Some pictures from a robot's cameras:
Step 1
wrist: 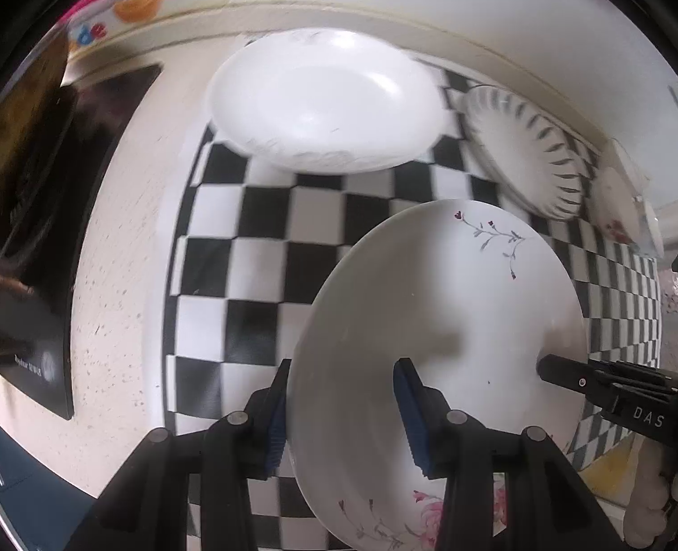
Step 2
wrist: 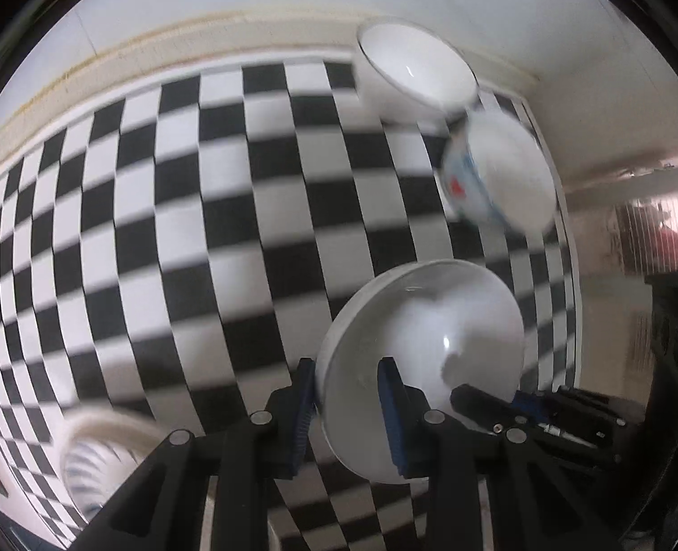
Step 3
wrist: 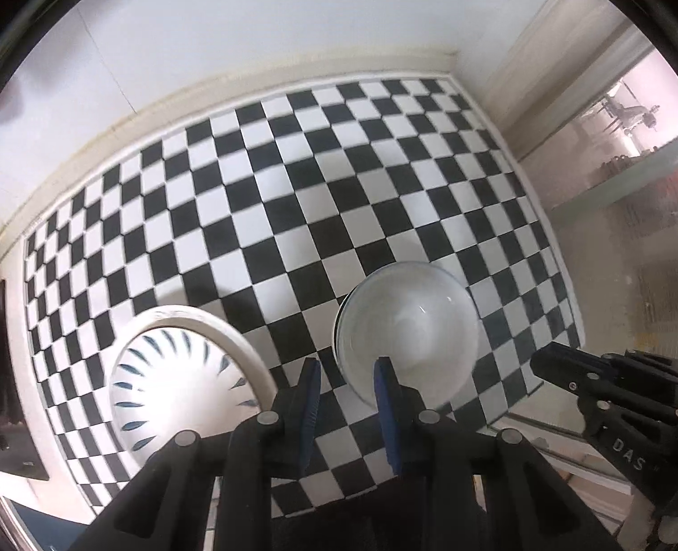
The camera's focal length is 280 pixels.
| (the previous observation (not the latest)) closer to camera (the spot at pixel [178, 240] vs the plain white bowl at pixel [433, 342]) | The plain white bowl at pixel [433, 342]. |
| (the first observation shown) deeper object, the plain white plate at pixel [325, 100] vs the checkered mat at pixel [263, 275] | The plain white plate. |
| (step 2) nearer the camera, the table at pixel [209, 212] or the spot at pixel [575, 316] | The table at pixel [209, 212]. |
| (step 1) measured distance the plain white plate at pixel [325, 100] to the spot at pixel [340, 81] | 1.6 inches. |
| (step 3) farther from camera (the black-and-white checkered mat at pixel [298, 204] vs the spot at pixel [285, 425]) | The black-and-white checkered mat at pixel [298, 204]. |
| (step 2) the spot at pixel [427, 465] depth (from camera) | 2.4 inches. |
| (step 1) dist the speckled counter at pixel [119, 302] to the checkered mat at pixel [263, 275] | 5.5 inches. |
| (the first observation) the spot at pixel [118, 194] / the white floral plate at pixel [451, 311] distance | 12.1 inches. |
